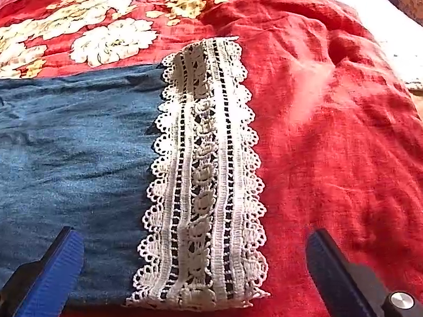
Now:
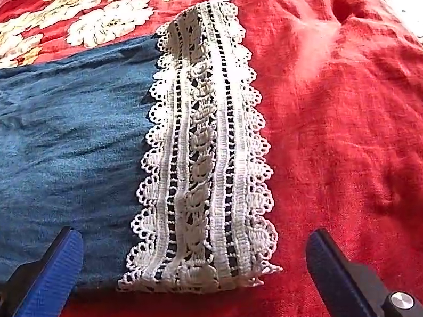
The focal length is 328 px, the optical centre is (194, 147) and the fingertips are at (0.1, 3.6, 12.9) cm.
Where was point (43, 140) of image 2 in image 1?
[50, 160]
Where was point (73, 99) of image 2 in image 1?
[81, 121]
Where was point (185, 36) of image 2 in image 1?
[190, 70]
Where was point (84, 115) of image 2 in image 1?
[92, 139]
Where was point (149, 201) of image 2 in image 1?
[154, 228]
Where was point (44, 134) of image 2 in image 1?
[51, 153]
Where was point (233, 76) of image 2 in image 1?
[234, 116]
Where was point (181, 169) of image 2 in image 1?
[184, 201]
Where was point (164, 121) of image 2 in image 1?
[168, 153]
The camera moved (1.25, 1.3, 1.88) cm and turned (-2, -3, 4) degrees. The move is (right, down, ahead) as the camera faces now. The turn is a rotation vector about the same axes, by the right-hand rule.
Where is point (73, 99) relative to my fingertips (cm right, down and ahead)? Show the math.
Same point in image 1: (81, 121)
Lens distortion: small
With the camera's turn undone = (81, 121) rotated by (2, 3, -4) degrees = (98, 117)
Disparity in x = 98 - 73 = 25 px
Pixels from centre = 98 - 194 = -96 px
Depth = (focal length · move right - pixels from centre · move ahead) / disparity = (328 · 1.25 - (-96) · 1.88) / 25 = (410 - (-180.48)) / 25 = 590.48 / 25 = 23.6 cm
Right of the camera ≈ -9.2 cm
Down from the camera ≈ -3.6 cm
Offset = (right, down, depth) - fingertips = (-9.2, -3.6, 23.6) - (0.1, 3.6, 12.9) = (-9.3, -7.2, 10.7) cm
Would closing now pinch that exact spot? no
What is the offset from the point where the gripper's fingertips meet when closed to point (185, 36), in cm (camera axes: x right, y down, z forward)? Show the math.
Same point in image 1: (190, 70)
Lens distortion: too large to triangulate
Estimated depth ≈ 23.7 cm
Right of the camera ≈ -0.7 cm
Down from the camera ≈ -8.3 cm
Offset = (right, down, depth) - fingertips = (-0.7, -8.3, 23.7) - (0.1, 3.6, 12.9) = (-0.8, -11.9, 10.8) cm
Would closing now pinch that exact spot? no
